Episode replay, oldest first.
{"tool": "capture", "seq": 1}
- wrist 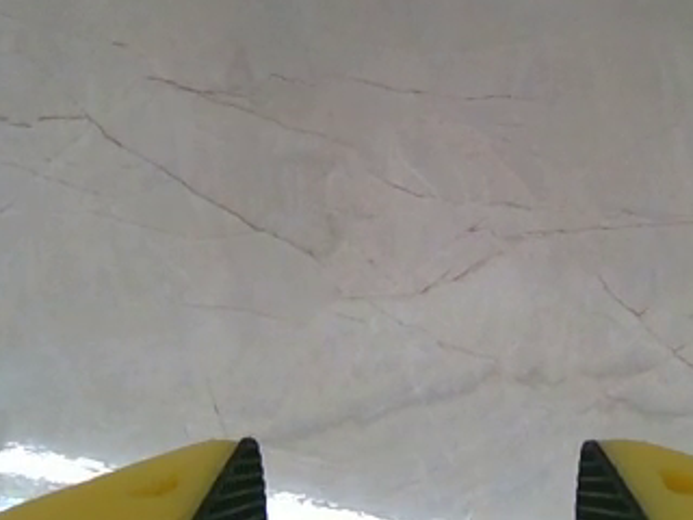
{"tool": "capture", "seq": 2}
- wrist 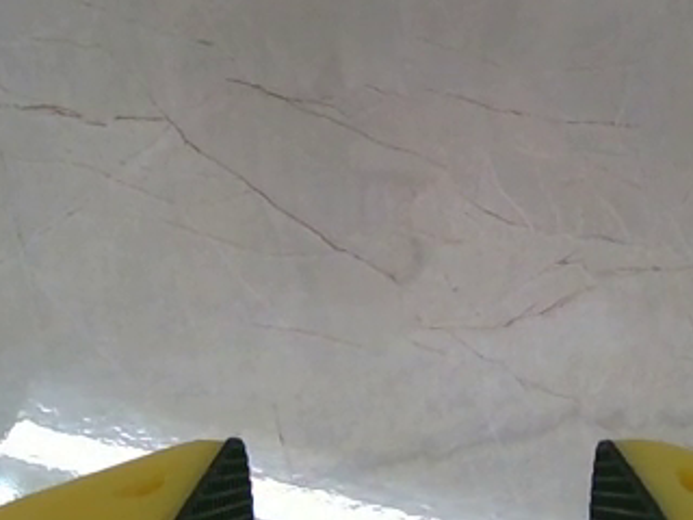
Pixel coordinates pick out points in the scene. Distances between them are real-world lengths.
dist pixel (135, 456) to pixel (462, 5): 119 millimetres
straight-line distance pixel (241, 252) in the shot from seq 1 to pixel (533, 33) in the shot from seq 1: 86 millimetres
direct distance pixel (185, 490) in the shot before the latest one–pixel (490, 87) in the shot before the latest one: 141 millimetres
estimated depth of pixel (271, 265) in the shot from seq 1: 201 millimetres
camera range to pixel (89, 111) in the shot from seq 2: 174 millimetres
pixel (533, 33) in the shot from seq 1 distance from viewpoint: 196 millimetres
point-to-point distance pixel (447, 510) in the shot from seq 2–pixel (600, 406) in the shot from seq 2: 43 millimetres
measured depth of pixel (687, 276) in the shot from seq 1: 214 millimetres
